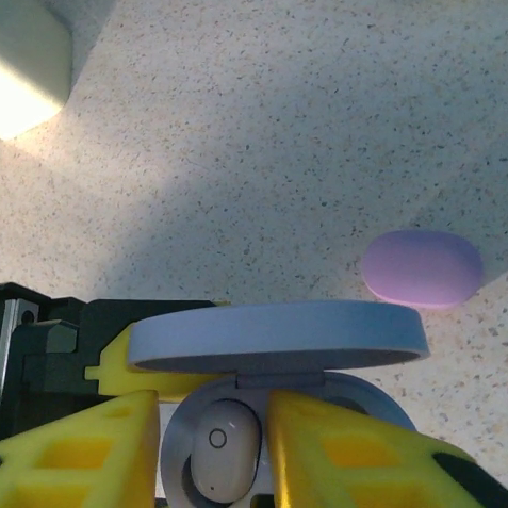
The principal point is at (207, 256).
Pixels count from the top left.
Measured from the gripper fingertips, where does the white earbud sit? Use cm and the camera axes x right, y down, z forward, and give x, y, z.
(0.3, 0.8, -0.3)

